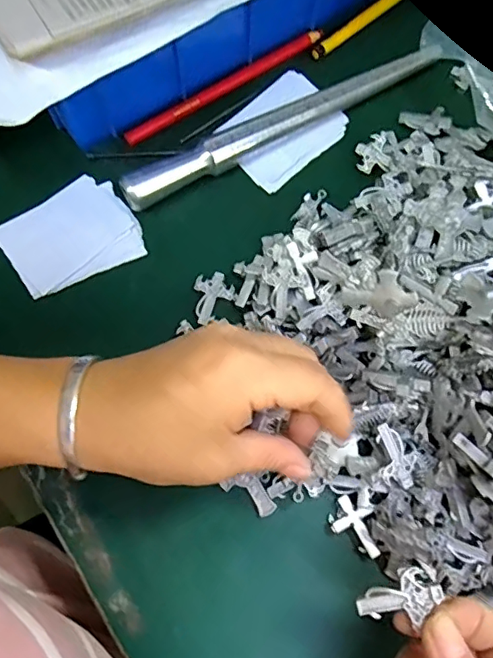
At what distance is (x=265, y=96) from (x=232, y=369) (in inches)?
9.42

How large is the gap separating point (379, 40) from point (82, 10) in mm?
231

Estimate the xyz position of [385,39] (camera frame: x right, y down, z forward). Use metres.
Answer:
(0.104, -0.215, 0.394)

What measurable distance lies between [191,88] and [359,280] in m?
0.183

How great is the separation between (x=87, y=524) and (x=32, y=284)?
0.146 metres

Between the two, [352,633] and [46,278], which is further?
[46,278]

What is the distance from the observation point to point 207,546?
29.4 cm

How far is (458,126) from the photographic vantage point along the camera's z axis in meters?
0.370

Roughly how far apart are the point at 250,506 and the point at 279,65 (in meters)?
0.299

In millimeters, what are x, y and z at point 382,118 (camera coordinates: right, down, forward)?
(95, -147, 370)

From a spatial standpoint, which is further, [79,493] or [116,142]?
[116,142]

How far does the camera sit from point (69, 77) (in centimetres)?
26.9

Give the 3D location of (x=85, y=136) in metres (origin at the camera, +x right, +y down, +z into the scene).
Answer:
(-0.104, -0.125, 0.344)

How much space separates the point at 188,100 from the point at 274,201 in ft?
0.307

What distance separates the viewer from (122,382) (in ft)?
0.731

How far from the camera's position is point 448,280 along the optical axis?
265mm

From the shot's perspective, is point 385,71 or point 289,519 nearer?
point 289,519

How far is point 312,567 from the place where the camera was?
11.48 inches

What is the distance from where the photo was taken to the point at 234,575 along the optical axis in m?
0.291

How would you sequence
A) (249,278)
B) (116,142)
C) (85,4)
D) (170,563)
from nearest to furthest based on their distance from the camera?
(85,4), (170,563), (249,278), (116,142)

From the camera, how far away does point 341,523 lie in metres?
0.291

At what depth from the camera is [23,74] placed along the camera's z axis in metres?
0.264

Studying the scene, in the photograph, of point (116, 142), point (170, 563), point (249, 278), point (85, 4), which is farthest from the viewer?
point (116, 142)
